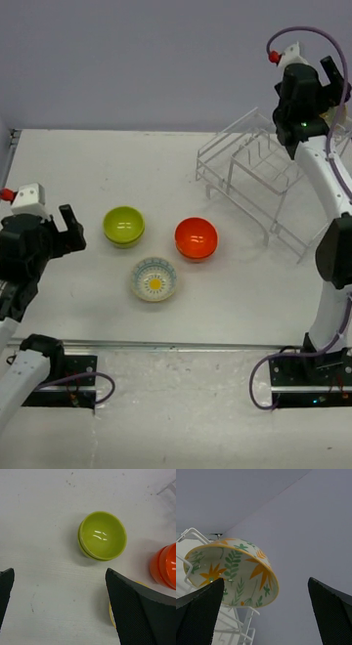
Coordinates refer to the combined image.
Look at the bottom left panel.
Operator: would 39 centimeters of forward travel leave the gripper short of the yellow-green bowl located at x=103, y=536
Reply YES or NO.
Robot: NO.
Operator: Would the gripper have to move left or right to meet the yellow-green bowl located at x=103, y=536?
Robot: Right.
